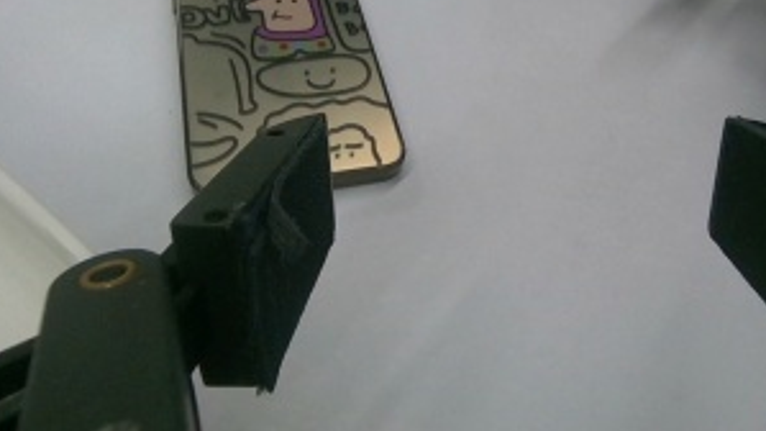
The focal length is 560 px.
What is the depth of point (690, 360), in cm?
20.7
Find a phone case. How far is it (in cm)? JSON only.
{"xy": [280, 62], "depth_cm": 22.9}
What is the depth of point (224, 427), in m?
0.159
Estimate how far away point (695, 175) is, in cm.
26.4
